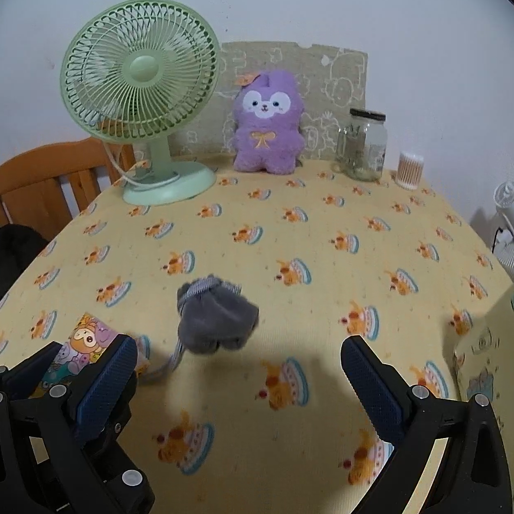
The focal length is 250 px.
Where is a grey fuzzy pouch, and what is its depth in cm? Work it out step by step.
Position in the image: (216, 317)
Edges: (179, 316), (258, 313)
Size in pixels = √((258 − 179)² + (316 − 313)²) = 79 px
Physical size ≈ 5.6 cm
Distance from the camera = focal length × physical size ÷ size in pixels = 250 × 5.6 ÷ 79 = 17.7 cm
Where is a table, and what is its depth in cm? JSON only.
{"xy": [323, 215], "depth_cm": 32.8}
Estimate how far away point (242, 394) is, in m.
0.153
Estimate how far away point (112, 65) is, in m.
0.203
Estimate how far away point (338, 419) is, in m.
0.132
